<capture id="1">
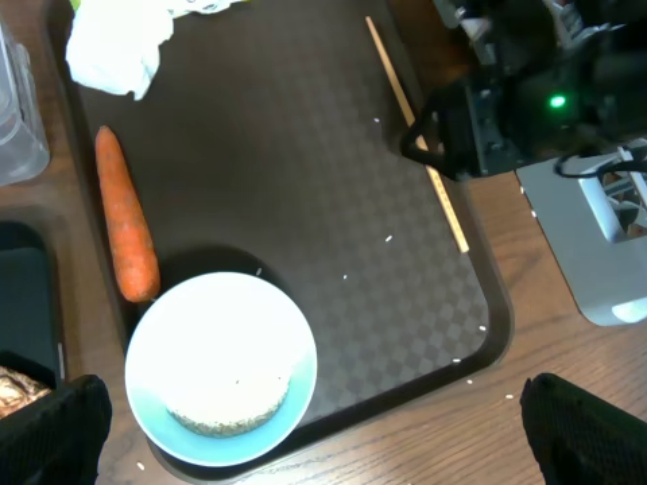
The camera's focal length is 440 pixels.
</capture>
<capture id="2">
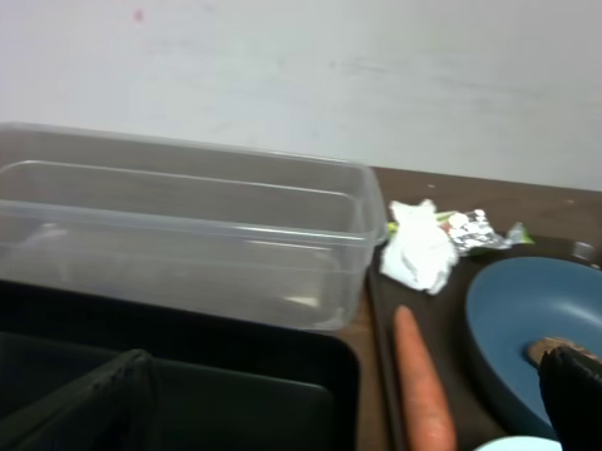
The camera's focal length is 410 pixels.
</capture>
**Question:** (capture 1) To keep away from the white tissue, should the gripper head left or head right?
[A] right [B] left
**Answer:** [A] right

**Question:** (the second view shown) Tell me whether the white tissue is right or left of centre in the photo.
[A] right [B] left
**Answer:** [A] right

